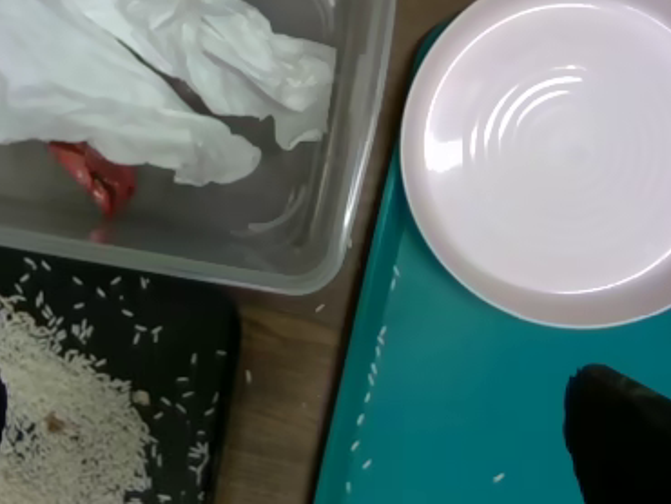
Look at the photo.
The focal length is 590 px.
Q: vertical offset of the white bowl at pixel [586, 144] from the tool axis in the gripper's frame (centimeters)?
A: The up/down offset of the white bowl at pixel [586, 144] from the tool axis, in the gripper's frame, is 5.2 cm down.
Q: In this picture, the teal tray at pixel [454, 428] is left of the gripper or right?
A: Right, that's it.
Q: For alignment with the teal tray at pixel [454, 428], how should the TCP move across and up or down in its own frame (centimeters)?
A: Aligning the claw with the teal tray at pixel [454, 428] in the gripper's frame takes 9.1 cm right and 19.2 cm down.
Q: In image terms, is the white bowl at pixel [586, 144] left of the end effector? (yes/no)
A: No.
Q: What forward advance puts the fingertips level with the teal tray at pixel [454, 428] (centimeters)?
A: The teal tray at pixel [454, 428] is 15.8 cm ahead.
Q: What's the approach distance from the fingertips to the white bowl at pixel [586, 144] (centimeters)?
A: Estimated 22.7 cm.
